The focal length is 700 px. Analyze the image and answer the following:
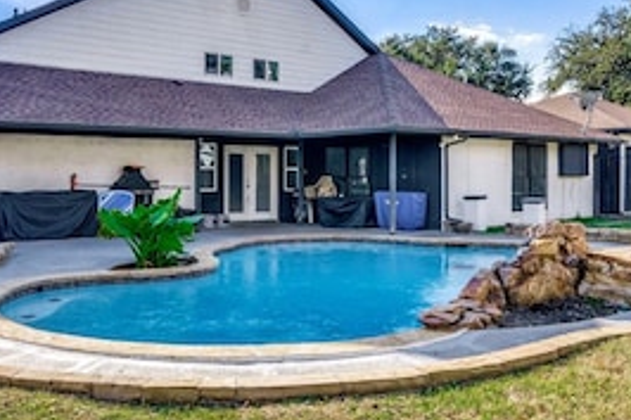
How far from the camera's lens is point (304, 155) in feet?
59.4

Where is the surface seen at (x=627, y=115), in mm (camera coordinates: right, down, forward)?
(10508, -3253, 23620)

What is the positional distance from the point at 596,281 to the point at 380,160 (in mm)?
8704

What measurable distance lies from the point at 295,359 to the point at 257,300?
4004mm

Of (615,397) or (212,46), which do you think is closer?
(615,397)

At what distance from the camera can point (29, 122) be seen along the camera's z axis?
1330 centimetres

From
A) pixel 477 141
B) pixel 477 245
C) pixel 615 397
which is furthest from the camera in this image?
pixel 477 141

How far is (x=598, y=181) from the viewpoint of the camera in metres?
19.5

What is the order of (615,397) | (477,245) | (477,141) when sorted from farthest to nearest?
1. (477,141)
2. (477,245)
3. (615,397)

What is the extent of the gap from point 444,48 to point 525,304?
1168 inches

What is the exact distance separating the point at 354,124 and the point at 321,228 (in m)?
2.55

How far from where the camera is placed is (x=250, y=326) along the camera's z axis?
310 inches

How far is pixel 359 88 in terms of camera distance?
18336mm

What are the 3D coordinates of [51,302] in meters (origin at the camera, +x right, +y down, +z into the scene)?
(-3.27, 1.12, 8.57)

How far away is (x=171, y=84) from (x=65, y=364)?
13.4 m

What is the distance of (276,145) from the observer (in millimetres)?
17954

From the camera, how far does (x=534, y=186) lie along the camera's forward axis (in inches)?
688

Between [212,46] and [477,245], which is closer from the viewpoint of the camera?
[477,245]

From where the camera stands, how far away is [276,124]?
16.9 m

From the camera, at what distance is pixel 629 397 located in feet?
14.0

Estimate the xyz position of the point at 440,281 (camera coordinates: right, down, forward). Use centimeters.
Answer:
(185, 104, 1052)

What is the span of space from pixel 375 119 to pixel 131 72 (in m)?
6.34
